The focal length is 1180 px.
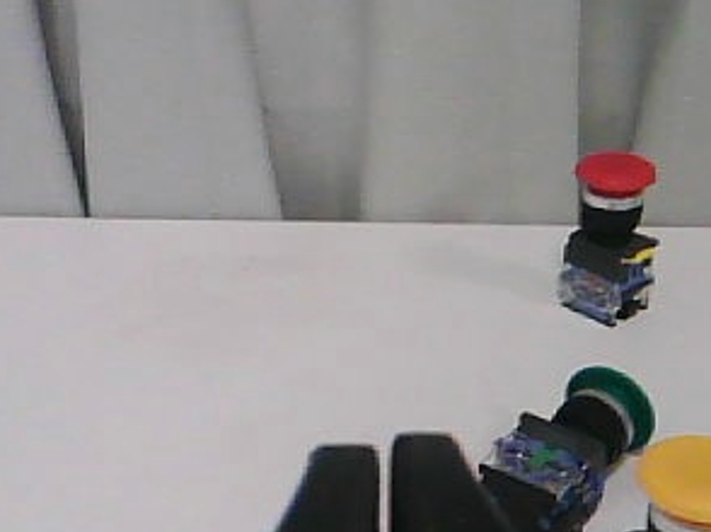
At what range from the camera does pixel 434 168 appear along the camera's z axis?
66.9 cm

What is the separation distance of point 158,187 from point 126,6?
11.1 cm

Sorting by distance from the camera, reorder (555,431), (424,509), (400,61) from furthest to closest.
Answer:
(400,61) → (555,431) → (424,509)

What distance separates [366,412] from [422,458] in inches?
15.87

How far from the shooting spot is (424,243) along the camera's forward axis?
65.6 cm

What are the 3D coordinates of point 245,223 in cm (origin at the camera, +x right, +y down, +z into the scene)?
(-6.3, -2.5, 68.6)

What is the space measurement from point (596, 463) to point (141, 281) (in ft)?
0.95

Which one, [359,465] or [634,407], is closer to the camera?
[359,465]

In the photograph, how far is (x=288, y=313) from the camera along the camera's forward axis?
592mm

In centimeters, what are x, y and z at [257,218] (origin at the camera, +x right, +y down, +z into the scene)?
(-5.7, -2.8, 69.7)

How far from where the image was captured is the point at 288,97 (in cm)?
67.1

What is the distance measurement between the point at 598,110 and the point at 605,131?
1.3cm

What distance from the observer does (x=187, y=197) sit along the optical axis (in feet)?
2.27

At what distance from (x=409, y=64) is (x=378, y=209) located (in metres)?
0.09

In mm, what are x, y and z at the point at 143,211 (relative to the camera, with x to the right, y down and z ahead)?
(-124, -32, 701)

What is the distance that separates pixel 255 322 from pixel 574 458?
0.21 meters

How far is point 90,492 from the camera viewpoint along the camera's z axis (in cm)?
47.6

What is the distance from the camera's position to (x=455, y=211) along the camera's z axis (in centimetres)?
68.3

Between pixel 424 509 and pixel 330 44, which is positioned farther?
pixel 330 44

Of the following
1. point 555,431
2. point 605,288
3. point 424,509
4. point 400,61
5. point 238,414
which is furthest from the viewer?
point 400,61

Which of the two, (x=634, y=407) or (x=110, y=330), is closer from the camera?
(x=634, y=407)

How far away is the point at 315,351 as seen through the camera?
0.56 m

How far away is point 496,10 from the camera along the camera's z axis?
0.61 metres
